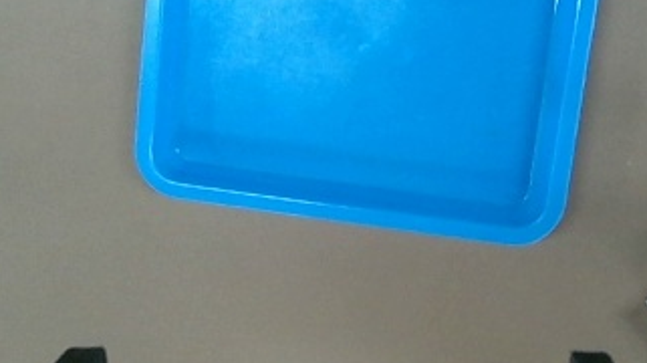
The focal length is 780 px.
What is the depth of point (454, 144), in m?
0.618
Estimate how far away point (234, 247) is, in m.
0.640
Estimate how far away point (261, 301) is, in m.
0.646
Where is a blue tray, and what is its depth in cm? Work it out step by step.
Position in the image: (369, 39)
Endpoints: (146, 20), (584, 73)
Span in pixels = √((584 - 146)² + (73 - 20)²) = 441 px
True span ≈ 33.2 cm
Distance from the camera = focal length × true span / span in pixels = 780 × 33.2 / 441 = 58.7 cm
